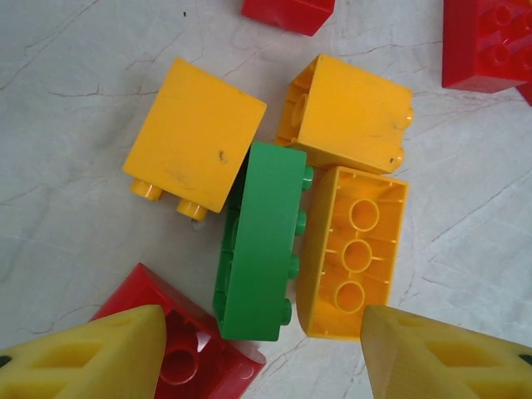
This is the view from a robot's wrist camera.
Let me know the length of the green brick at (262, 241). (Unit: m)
I'd put the green brick at (262, 241) at 0.063 m.
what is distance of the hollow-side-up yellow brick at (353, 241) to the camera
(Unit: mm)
It's about 122 mm away.
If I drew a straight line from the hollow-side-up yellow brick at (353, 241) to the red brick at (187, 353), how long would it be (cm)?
It comes to 7.2 cm.
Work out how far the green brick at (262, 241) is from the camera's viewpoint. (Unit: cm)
That's 10.5 cm.
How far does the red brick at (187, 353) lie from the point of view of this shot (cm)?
About 11.4 cm from the camera.
